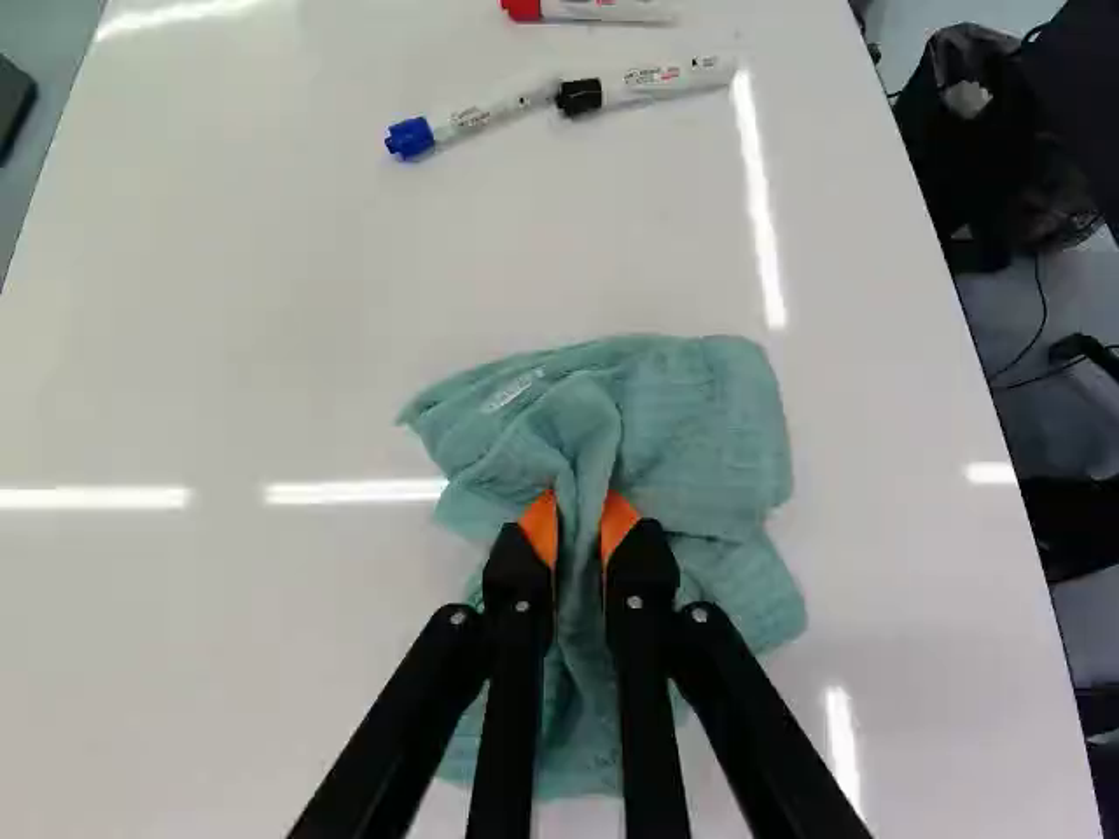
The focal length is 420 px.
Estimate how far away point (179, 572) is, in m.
0.21
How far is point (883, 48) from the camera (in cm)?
133.7
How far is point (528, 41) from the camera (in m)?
0.30
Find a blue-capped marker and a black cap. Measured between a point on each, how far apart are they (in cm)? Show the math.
Blue-capped marker: pixel (413, 135), depth ≈ 26.2 cm
Black cap: pixel (581, 97), depth ≈ 26.7 cm
Gap across the image ≈ 11.0 cm
Depth gap = 26.7 - 26.2 = 0.5 cm
Straight-line distance = √(gap across the image² + depth gap²) = √(11.0² + 0.5²) = 11.0 cm
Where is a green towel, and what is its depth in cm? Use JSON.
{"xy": [667, 420], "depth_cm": 20.1}
